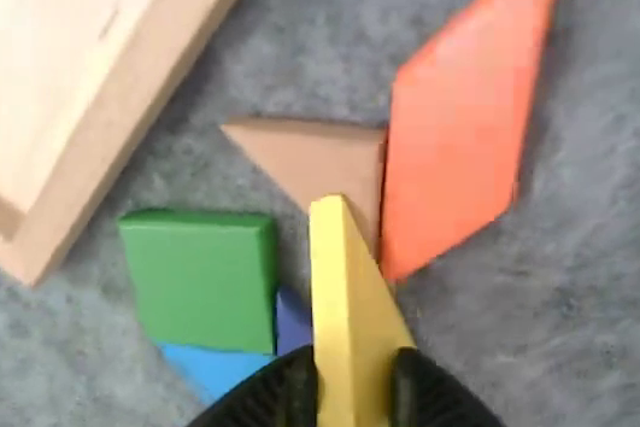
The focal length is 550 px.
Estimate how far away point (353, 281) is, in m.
0.12
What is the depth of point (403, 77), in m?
0.11
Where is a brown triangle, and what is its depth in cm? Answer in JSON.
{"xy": [324, 158], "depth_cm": 12.1}
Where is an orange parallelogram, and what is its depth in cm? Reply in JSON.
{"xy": [462, 123], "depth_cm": 11.3}
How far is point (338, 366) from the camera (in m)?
0.12
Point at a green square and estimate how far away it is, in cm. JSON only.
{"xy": [204, 280], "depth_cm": 14.0}
